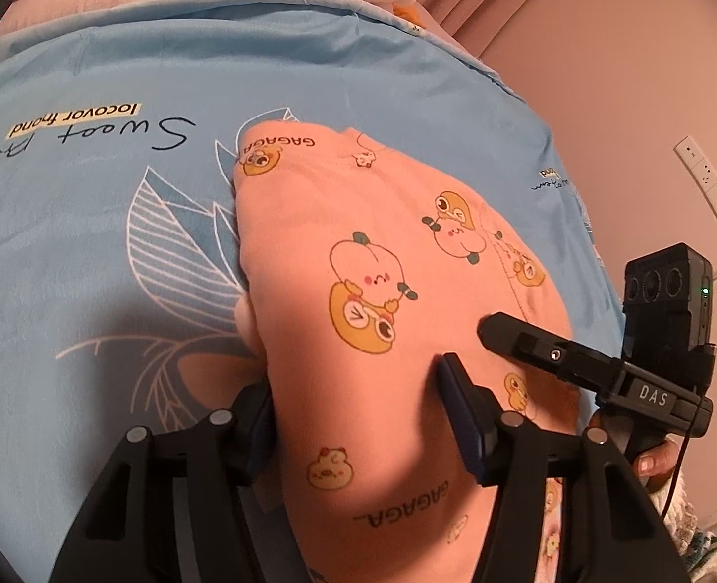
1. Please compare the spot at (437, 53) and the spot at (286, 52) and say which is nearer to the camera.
That would be the spot at (286, 52).
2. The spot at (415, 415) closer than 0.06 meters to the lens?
Nope.
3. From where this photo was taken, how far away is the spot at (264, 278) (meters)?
Close to 0.102 meters.
